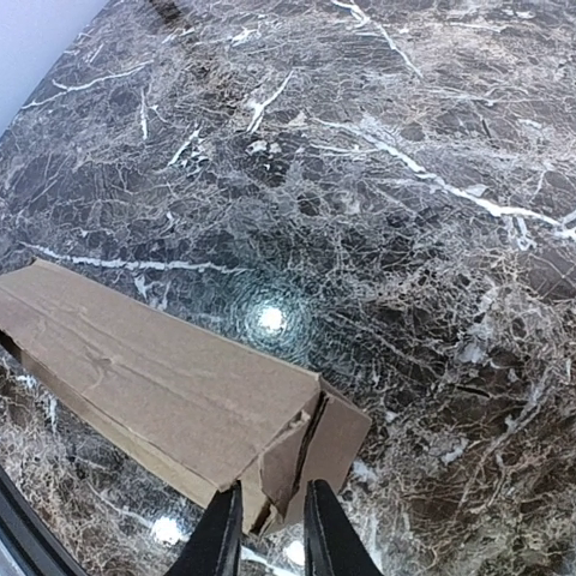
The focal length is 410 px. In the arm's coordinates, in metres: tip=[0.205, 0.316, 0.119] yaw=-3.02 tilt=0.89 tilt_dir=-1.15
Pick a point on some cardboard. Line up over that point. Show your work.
Cardboard: pixel (208, 411)
Where the gripper would land: (353, 472)
Gap right in the picture ≈ -0.022 m
Gap up in the picture ≈ 0.024 m
Picture right, in the arm's axes = (cos(yaw), sin(yaw)) = (cos(-3.02), sin(-3.02)) = (-0.993, -0.121)
Picture up, in the arm's axes = (-sin(yaw), cos(yaw)) = (0.121, -0.993)
Move = gap right × picture right + gap up × picture up = -0.022 × (-0.993, -0.121) + 0.024 × (0.121, -0.993) = (0.025, -0.021) m
Target = tip + move = (0.205, 0.316) + (0.025, -0.021) = (0.230, 0.295) m
Distance to move = √(0.025² + (-0.021)²) = 0.033 m
Lined up before moving (within 0.02 m)? 0.033 ≥ 0.02, so no
